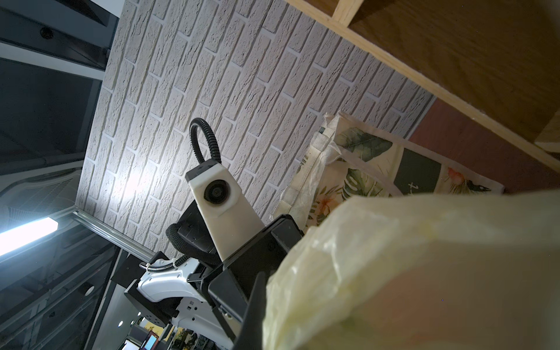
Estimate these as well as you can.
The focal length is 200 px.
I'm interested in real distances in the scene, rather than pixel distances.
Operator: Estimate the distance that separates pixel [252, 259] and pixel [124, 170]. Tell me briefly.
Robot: Somewhere around 78.1 cm.
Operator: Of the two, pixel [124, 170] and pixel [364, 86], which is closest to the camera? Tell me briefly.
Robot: Pixel [364, 86] is closer to the camera.
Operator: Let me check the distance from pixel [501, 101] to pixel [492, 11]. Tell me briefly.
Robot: My estimate is 5.0 cm.
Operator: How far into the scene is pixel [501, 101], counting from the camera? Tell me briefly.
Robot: Looks like 12.5 cm.
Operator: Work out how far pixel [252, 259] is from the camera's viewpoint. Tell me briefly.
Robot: Looks like 16.9 cm.
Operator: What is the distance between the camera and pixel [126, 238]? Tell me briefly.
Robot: Close to 80.4 cm.
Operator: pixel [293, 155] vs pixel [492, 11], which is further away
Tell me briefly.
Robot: Pixel [293, 155], it's more distant.
